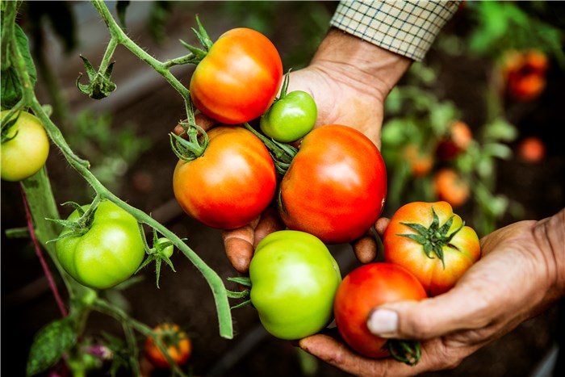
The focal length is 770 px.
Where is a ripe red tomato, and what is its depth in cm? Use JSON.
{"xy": [334, 185], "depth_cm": 54.9}
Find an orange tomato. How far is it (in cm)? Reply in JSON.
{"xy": [170, 344], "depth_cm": 67.4}
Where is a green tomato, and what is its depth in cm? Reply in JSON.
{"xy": [293, 283], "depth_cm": 51.3}
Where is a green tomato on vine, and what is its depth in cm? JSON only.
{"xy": [290, 115], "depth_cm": 56.9}
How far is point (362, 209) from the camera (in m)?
0.56
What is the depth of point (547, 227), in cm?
54.1
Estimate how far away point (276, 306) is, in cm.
51.6
